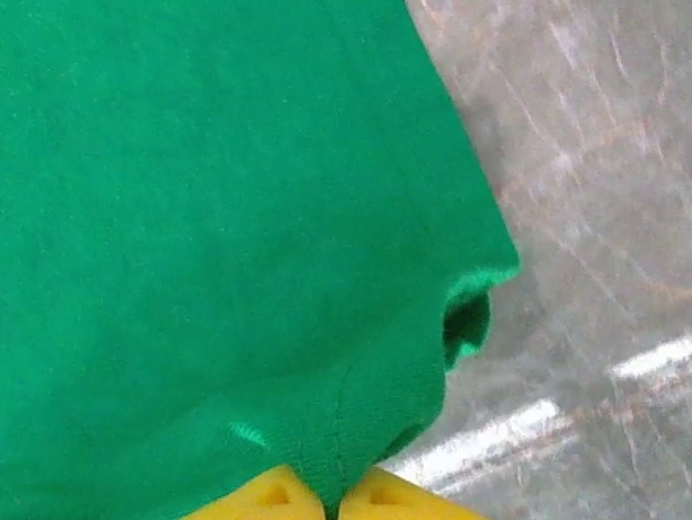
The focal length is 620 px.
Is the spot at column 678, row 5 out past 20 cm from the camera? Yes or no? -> no
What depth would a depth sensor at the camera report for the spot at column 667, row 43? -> about 15.2 cm
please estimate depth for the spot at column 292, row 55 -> about 16.4 cm
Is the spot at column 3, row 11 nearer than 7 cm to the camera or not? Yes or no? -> no
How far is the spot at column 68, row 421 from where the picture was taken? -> about 19.4 cm
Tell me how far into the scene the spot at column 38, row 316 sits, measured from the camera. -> about 19.0 cm
